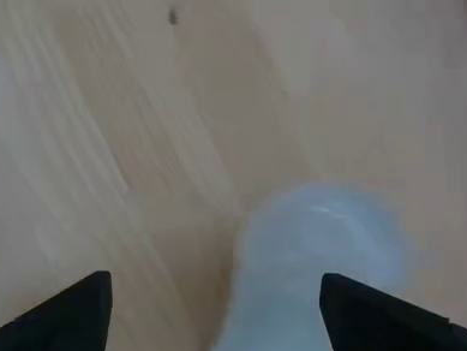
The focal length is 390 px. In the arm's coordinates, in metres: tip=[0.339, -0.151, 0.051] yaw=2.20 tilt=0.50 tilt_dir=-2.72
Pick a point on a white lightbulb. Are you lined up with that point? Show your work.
White lightbulb: at (307, 289)
Where the gripper would land: (189, 278)
Gap right in the picture ≈ 0.042 m
Gap up in the picture ≈ -0.003 m
Picture right, in the arm's axes = (cos(yaw), sin(yaw)) = (cos(2.20), sin(2.20)) = (-0.589, 0.808)
Picture up, in the arm's axes = (-sin(yaw), cos(yaw)) = (-0.808, -0.589)
Move = gap right × picture right + gap up × picture up = 0.042 × (-0.589, 0.808) + (-0.003) × (-0.808, -0.589) = (-0.022, 0.036) m
New position = tip + move = (0.339, -0.151) + (-0.022, 0.036) = (0.317, -0.115) m
Distance to move = √((-0.022)² + 0.036²) = 0.042 m
Lined up (within 0.02 m)? 0.042 ≥ 0.02, so no
